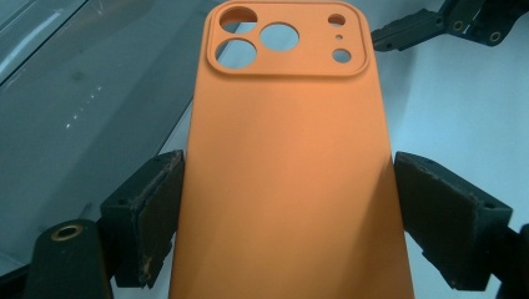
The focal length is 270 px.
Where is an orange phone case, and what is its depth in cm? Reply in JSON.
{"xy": [291, 233], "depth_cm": 7.9}
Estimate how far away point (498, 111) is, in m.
0.197
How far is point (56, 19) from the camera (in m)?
0.213
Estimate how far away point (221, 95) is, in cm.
9.5
